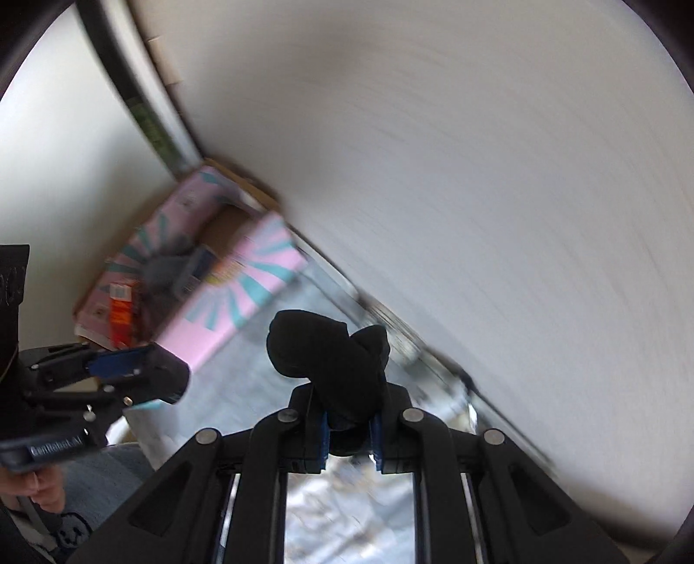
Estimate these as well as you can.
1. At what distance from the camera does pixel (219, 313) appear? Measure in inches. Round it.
It's roughly 11 in from the lens.
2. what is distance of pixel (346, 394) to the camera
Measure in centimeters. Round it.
Somewhere near 8 cm.
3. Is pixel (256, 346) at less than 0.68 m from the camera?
yes
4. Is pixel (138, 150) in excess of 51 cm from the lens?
no
